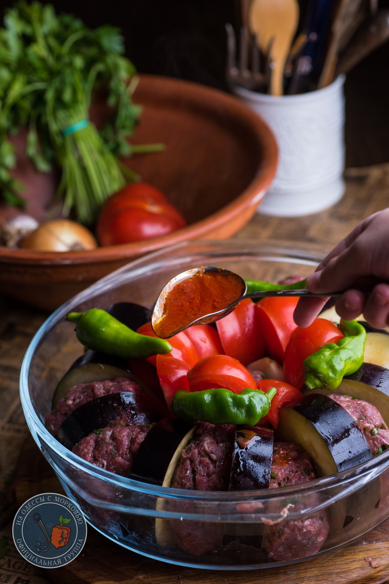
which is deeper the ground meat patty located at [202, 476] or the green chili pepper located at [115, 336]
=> the green chili pepper
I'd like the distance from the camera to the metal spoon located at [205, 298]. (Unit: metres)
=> 0.576 meters
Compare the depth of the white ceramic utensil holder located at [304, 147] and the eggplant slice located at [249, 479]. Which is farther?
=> the white ceramic utensil holder
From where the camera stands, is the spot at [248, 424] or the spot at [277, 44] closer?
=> the spot at [248, 424]
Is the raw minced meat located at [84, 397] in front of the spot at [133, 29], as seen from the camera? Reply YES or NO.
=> YES
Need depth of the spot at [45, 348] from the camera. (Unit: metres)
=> 0.651 meters
